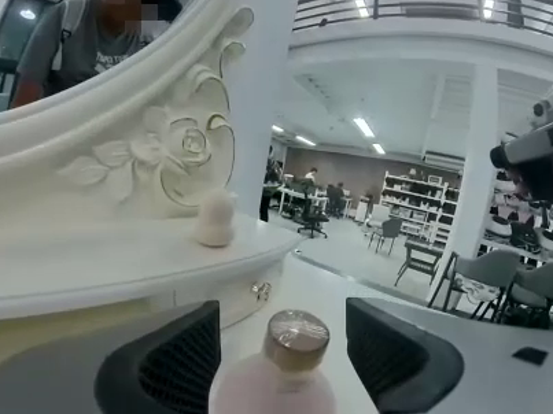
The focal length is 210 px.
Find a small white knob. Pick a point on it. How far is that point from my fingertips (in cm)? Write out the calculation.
Where the fingertips would meet: at (301, 296), depth ≈ 11.0 cm
Small white knob: at (214, 218), depth ≈ 19.7 cm
Forward = object depth − fingertip depth = 19.7 − 11.0 = 8.7 cm
Right of the fingertips ≈ -7.9 cm
Down from the fingertips ≈ -3.6 cm
Total distance = √(forward² + right² + down²) = √(8.7² + (-7.9)² + (-3.6)²) = 12.3 cm
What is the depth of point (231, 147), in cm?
29.8
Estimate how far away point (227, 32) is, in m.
0.226
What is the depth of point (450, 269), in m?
1.245
